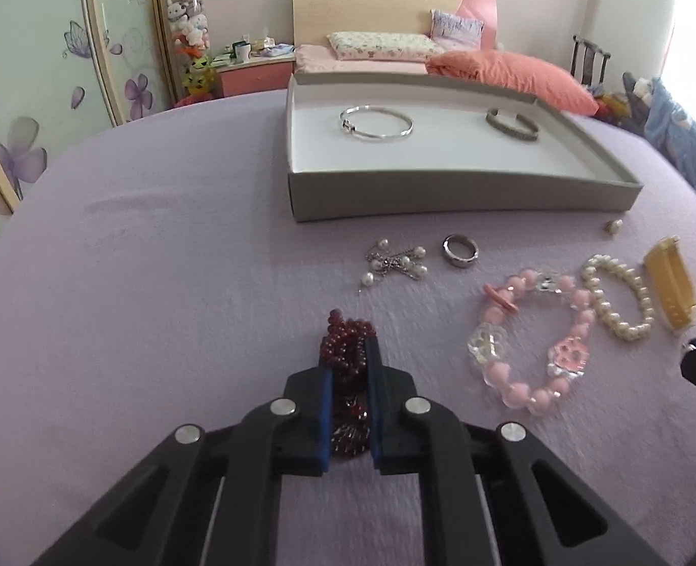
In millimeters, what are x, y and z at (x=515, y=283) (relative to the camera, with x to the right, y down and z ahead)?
(89, 1, 148)

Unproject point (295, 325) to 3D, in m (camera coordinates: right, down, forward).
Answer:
(-0.024, 0.020, 0.141)

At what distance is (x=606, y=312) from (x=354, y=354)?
0.515ft

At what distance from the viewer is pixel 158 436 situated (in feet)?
0.344

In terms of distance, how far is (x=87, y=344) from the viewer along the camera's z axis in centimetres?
12.6

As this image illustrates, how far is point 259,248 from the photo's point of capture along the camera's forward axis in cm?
16.9

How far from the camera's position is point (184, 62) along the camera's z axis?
4.536 feet

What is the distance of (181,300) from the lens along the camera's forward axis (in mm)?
146

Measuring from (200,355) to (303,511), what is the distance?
0.267 feet

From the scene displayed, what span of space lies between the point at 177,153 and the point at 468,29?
88.33 inches

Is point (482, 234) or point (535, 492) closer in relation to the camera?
point (535, 492)

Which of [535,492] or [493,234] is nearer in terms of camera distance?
[535,492]

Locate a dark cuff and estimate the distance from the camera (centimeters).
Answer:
(512,125), 29.0 centimeters

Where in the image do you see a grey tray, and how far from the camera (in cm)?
(453,194), 17.5 cm

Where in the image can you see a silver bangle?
(377, 124)

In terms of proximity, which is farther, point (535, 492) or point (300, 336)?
point (300, 336)

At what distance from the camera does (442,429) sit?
6.9cm

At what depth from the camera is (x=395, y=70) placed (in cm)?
130.0

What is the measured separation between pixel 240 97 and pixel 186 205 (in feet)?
0.708

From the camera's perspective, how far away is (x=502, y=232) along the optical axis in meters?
0.183

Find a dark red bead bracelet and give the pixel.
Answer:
(344, 333)
